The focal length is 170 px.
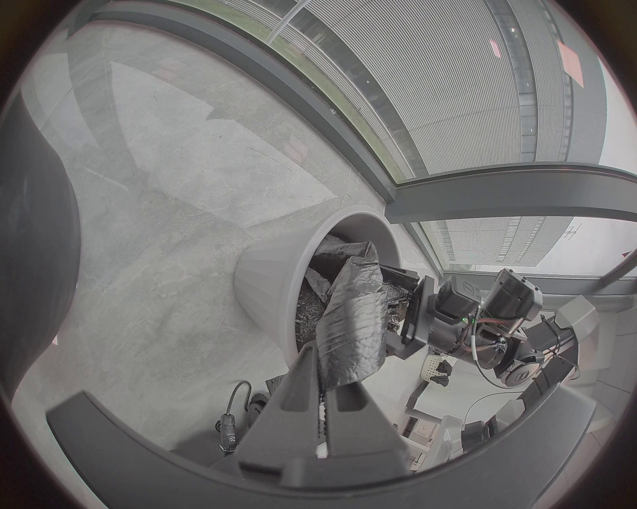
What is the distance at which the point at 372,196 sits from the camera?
0.644 metres

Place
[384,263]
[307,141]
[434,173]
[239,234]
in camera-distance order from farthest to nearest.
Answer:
1. [434,173]
2. [307,141]
3. [239,234]
4. [384,263]

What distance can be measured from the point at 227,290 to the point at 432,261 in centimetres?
145.0

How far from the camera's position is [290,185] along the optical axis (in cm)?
39.2

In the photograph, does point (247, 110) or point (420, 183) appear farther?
point (420, 183)

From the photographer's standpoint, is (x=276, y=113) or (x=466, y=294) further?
(x=276, y=113)

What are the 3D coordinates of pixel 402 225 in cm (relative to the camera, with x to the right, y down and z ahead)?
(44.1, -15.5, 84.7)

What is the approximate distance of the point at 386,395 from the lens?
941 millimetres

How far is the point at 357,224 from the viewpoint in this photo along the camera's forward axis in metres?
0.196

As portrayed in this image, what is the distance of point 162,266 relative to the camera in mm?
223

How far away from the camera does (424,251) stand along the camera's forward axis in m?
1.083

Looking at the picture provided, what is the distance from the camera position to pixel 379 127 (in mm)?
461

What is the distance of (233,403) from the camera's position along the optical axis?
0.953ft

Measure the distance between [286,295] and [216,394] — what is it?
1.215 feet

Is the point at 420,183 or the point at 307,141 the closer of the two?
the point at 307,141

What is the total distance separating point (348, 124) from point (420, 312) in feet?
1.867

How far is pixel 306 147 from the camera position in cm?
41.8

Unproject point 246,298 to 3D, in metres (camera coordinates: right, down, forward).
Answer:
(-0.108, 0.065, 0.240)

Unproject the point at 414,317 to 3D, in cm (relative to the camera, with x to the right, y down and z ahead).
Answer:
(10.6, 7.0, 16.9)

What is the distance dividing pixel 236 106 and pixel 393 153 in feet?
1.750

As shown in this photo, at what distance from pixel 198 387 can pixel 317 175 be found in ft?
1.896

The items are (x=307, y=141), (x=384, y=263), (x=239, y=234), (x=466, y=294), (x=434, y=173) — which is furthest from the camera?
(x=434, y=173)

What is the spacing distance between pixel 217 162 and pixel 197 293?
0.814 feet
